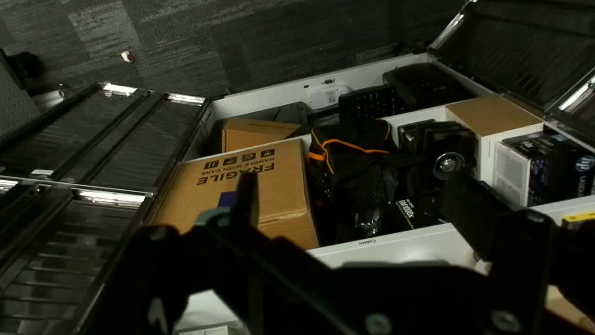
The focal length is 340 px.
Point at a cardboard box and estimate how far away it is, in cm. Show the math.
Location: (247, 133)
Edge pixels: (222, 136), (287, 123)
Size in the image = sqrt((287 - 222)^2 + (136 - 123)^2) = 66 px
Physical size: about 19.5 cm
Distance = focal length * physical size / size in the image = 340 * 19.5 / 66 = 100.5 cm
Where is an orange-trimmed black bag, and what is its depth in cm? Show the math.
Location: (366, 175)
Edge pixels: (314, 187), (426, 166)
Size in the image = sqrt((426 - 314)^2 + (187 - 166)^2) = 114 px
Physical size: about 24.0 cm
Distance = focal length * physical size / size in the image = 340 * 24.0 / 114 = 71.6 cm
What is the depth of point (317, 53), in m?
1.29
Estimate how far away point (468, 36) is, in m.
1.02
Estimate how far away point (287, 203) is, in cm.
64.7
